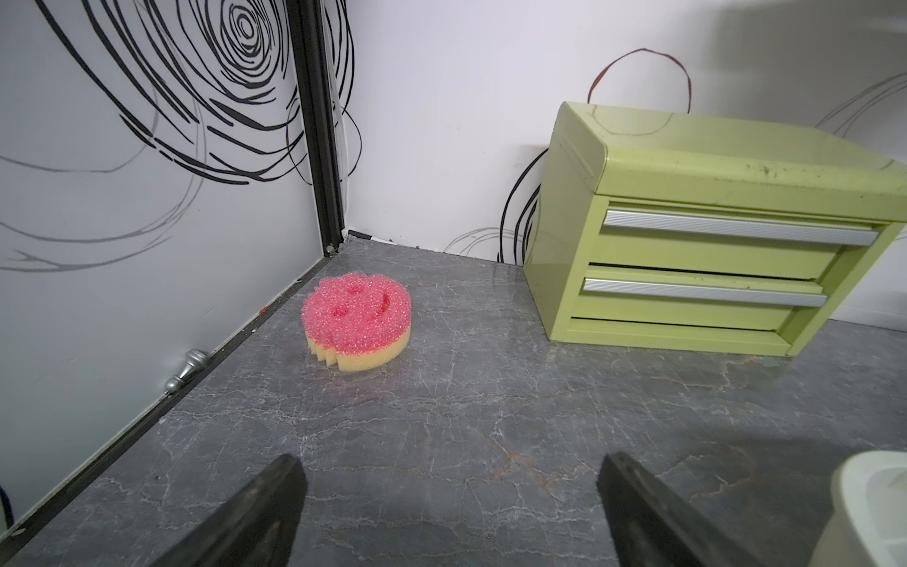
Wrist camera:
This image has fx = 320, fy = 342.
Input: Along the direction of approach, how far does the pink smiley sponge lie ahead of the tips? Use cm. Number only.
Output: 19.1
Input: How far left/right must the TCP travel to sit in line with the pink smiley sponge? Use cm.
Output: 8.6 left
